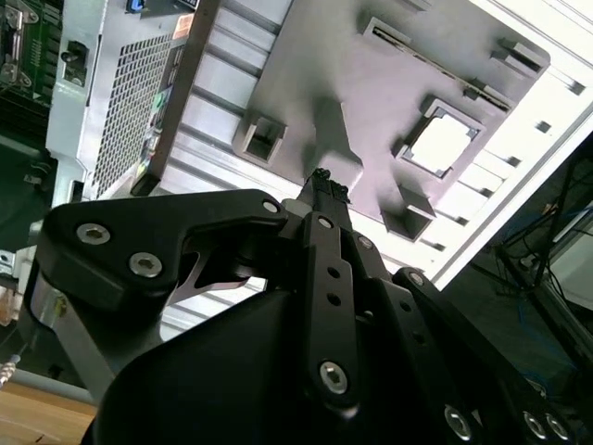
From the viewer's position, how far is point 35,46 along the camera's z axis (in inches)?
12.04

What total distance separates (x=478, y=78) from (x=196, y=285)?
1.055ft

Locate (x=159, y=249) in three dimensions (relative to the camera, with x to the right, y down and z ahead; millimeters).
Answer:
(-29, 6, 78)

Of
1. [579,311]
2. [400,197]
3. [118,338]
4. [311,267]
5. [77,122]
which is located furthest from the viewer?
[579,311]

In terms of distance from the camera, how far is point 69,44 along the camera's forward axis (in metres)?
0.166

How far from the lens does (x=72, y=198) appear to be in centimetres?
22.8

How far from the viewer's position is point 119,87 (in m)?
0.212

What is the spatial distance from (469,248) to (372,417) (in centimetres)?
40.3

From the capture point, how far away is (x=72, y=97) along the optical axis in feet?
0.588

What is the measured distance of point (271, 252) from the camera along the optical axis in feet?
0.366

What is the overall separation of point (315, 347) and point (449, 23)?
0.321 m

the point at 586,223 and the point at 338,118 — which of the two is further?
the point at 586,223

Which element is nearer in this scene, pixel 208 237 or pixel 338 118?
pixel 208 237

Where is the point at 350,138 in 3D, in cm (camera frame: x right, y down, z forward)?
(5.4, -7.9, 35.4)

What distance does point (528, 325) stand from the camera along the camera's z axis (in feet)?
5.328

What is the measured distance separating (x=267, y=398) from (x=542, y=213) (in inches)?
61.27

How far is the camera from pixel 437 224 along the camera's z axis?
409 millimetres

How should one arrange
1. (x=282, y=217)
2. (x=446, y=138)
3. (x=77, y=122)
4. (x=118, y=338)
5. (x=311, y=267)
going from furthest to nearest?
(x=446, y=138) → (x=77, y=122) → (x=282, y=217) → (x=311, y=267) → (x=118, y=338)

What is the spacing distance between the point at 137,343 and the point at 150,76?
0.238m

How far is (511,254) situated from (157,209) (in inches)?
59.64

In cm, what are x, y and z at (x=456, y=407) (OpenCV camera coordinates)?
(3.0, 3.5, 6.8)

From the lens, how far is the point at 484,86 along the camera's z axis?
0.304 m

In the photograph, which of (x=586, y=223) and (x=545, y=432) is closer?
(x=545, y=432)
